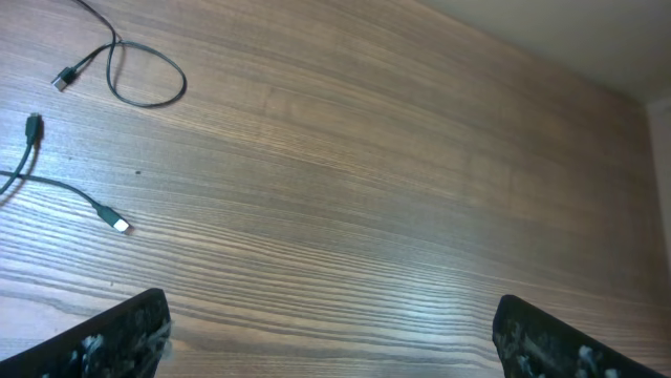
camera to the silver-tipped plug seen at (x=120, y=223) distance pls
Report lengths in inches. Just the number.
15.8

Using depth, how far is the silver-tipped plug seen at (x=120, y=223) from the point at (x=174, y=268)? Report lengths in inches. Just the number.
3.2

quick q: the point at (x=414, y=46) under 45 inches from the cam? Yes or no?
Yes.

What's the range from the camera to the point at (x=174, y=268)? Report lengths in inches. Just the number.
16.3

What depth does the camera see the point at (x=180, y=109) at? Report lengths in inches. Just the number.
18.0

